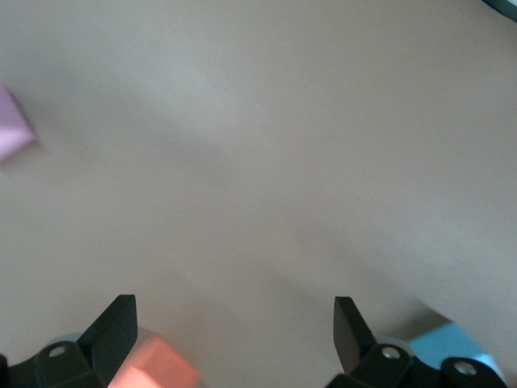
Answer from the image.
[request] Which way, left or right, should the view swing so the shot moves off the orange block near (154, 368) and onto the purple block near (4, 132)? Answer in JSON.
[reply] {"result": "left"}
[request] For a vector drawn from the purple block near (4, 132) to the orange block near (154, 368) in image coordinates, does its horizontal component point right or left? Answer in JSON.
[reply] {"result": "right"}
